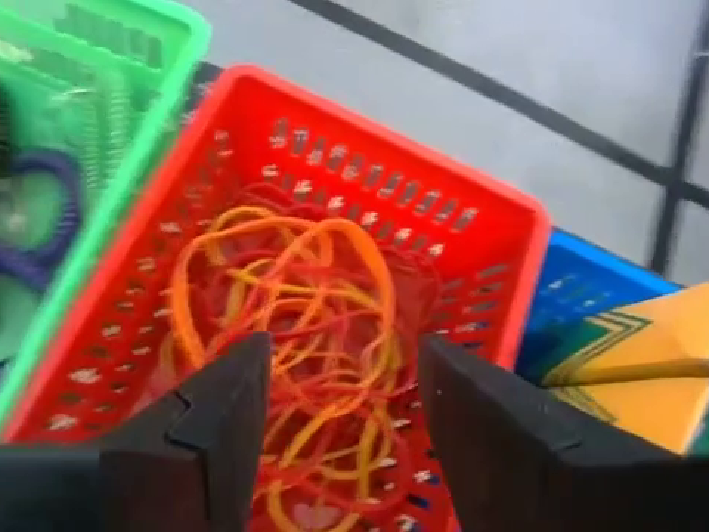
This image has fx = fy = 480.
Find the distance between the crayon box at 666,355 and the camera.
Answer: 11.8 cm.
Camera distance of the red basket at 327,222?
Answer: Looks like 17.2 cm.
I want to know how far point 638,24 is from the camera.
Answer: Close to 172.1 cm.
